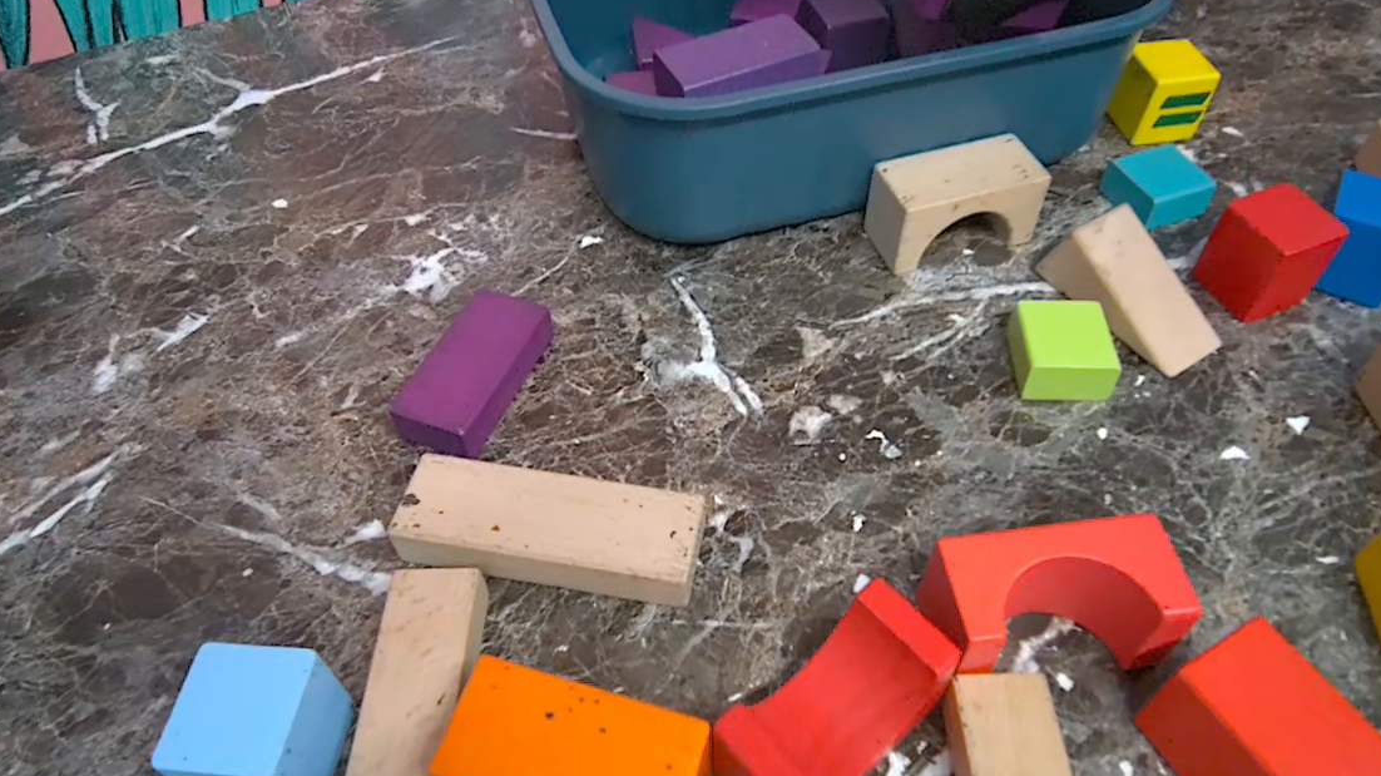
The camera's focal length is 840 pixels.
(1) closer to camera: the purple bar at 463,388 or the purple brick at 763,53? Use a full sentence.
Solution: In the depth comparison of the purple bar at 463,388 and the purple brick at 763,53, the closer one is the purple bar.
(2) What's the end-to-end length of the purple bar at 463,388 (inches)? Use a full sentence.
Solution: The estimate for the length of the purple bar at 463,388 is 2.4 in.
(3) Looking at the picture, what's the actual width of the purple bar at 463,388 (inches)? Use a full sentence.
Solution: Edge to edge, the purple bar at 463,388 spans 1.3 in.
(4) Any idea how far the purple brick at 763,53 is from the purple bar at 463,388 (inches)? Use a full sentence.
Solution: In the real scene, the purple brick at 763,53 and the purple bar at 463,388 are separated by 6.8 in, point to point.
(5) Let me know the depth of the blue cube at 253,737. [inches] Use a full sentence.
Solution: In this image, the depth of the blue cube at 253,737 is roughly 7.6 in.
